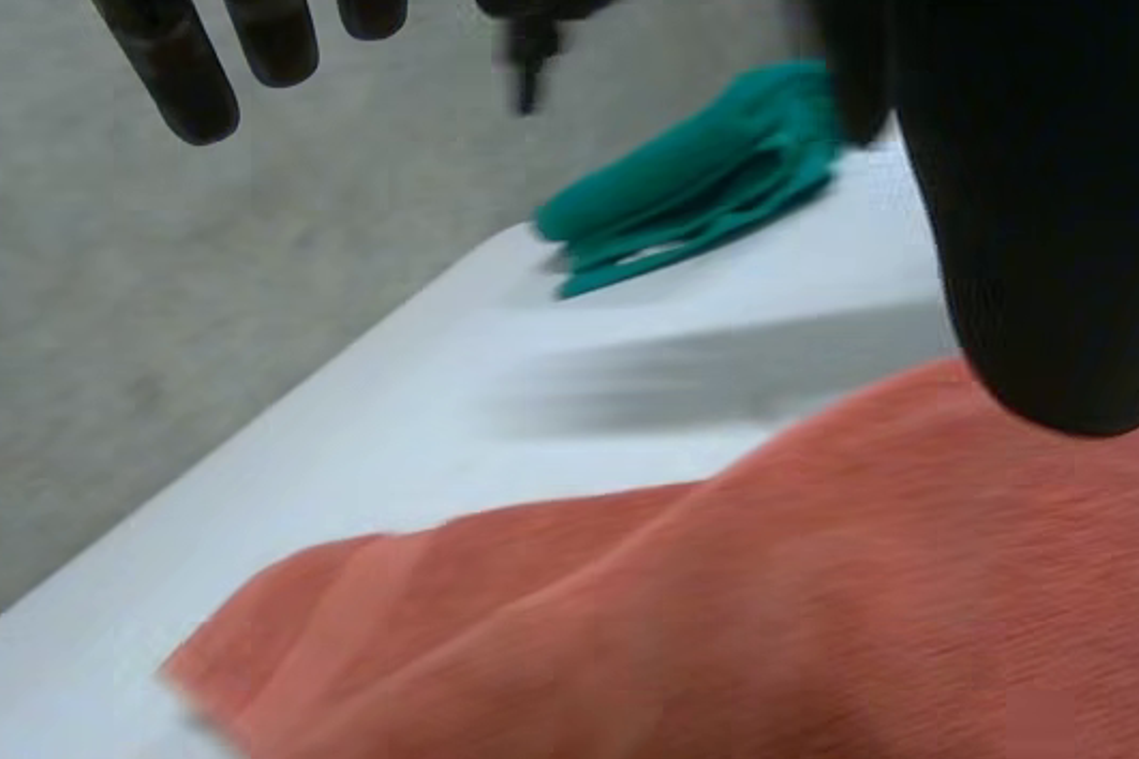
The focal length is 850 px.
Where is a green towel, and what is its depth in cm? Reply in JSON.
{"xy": [756, 153], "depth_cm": 54.5}
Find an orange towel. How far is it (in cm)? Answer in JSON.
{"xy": [927, 614], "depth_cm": 20.5}
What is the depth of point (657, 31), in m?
1.277
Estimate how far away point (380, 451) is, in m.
0.514
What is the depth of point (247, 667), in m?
0.318
